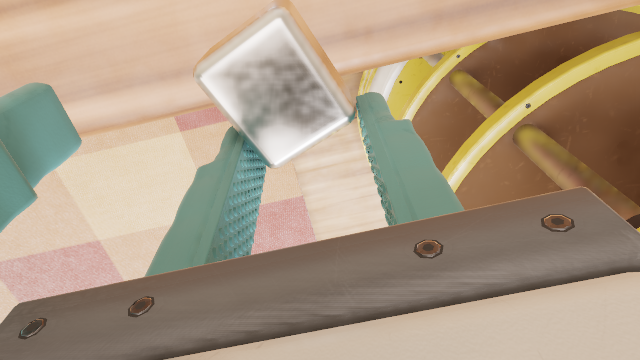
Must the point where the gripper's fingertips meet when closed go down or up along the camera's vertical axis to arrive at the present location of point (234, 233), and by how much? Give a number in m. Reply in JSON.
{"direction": "down", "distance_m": 0.037}

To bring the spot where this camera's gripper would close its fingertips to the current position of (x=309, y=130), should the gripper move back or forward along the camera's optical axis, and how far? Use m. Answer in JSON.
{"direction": "back", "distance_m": 0.029}

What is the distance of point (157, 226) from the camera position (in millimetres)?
1292

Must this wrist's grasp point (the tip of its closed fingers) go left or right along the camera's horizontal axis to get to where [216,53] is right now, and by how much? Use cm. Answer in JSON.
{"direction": "left", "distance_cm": 3.1}

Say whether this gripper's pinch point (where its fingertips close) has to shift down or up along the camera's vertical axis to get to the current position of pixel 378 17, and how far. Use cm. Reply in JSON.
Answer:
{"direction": "up", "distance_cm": 9.2}

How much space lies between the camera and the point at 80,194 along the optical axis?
48.34 inches

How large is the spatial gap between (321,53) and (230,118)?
1.62 inches

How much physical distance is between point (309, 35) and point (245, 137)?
4.4cm

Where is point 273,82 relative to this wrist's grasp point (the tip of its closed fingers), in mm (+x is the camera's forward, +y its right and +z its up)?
(-38, -12, 13)

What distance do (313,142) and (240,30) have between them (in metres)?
0.047

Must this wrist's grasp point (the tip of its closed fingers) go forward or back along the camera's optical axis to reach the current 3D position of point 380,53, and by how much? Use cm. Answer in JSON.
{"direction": "forward", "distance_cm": 11.6}

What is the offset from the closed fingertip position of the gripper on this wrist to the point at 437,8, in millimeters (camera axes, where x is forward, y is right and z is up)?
(102, 86, 97)

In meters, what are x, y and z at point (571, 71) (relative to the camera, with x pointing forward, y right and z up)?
(0.423, 0.255, 0.110)

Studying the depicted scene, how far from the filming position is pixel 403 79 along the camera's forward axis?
89.9 centimetres

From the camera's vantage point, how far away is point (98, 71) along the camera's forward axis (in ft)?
0.985

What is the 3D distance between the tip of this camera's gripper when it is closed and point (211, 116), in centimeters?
99.4

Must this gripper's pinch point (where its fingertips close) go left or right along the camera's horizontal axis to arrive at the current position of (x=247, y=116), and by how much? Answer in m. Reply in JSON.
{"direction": "left", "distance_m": 0.022}

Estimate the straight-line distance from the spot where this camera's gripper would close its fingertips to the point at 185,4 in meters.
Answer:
0.161

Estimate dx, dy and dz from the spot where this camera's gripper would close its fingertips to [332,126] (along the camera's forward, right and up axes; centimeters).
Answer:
(-2.9, 0.9, -0.1)

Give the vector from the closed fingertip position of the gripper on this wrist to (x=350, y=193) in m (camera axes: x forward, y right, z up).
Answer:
(1.086, 0.098, -0.062)
